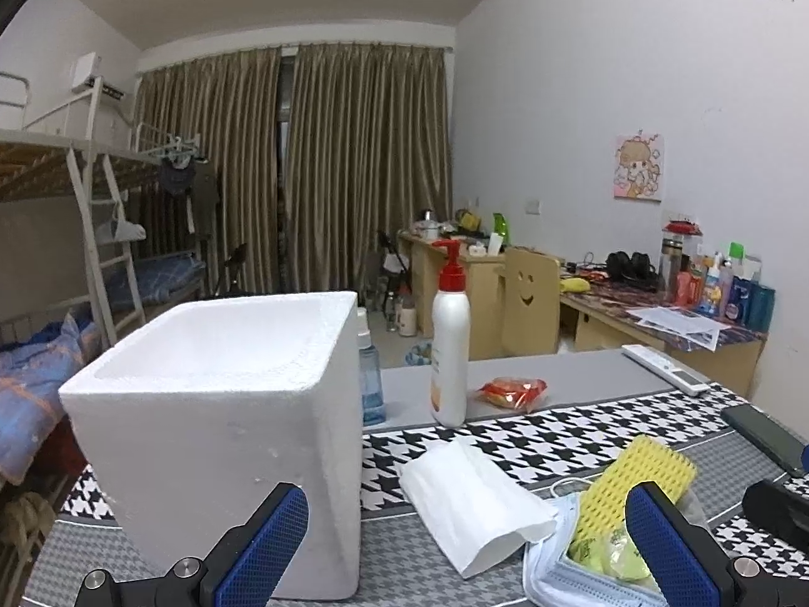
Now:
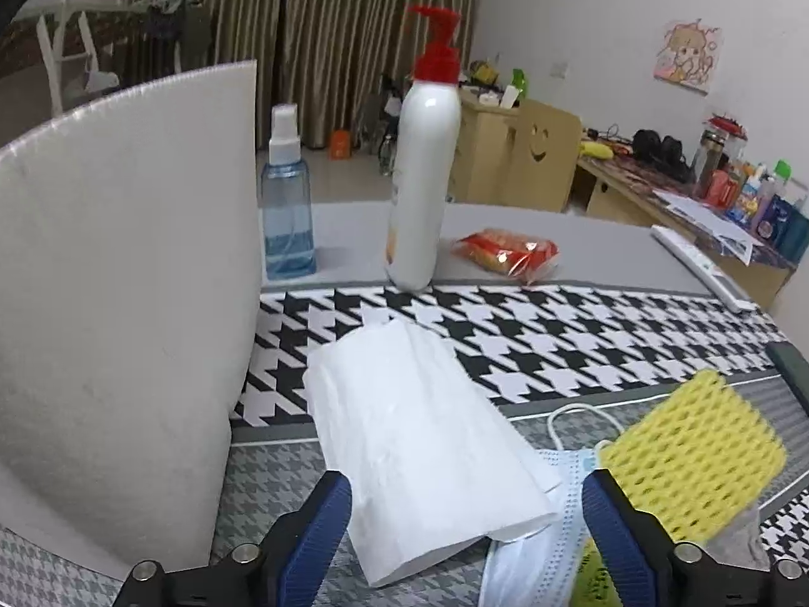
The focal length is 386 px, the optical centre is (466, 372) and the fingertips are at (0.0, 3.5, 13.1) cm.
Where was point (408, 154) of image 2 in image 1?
[443, 340]
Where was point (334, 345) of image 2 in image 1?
[420, 458]
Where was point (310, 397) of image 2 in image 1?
[407, 491]
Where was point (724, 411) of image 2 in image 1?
[650, 455]
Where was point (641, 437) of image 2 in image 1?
[602, 482]
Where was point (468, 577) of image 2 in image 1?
[515, 571]
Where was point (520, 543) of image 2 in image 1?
[541, 543]
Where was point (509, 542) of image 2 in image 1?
[536, 543]
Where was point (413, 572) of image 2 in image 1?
[483, 570]
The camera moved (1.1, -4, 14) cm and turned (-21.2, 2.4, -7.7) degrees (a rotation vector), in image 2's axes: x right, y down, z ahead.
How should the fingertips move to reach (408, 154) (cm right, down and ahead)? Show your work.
In image 1: (443, 340)
Lens distortion: too large to triangulate
Estimated depth ~ 20.2 cm
Right of the camera ~ -3.4 cm
Down from the camera ~ -13.1 cm
Offset = (right, down, depth) - fingertips = (-3.4, -13.1, 20.2) - (0.0, 3.5, 13.1) = (-3.4, -16.6, 7.1) cm
Would the fingertips close on that exact spot? no
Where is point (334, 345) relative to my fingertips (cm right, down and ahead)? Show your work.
In image 1: (420, 458)
Lens distortion: too large to triangulate
Estimated depth ~ 17.5 cm
Right of the camera ~ -6.2 cm
Down from the camera ~ -1.3 cm
Offset = (right, down, depth) - fingertips = (-6.2, -1.3, 17.5) - (0.0, 3.5, 13.1) = (-6.2, -4.8, 4.4) cm
Would the fingertips close on that exact spot? no
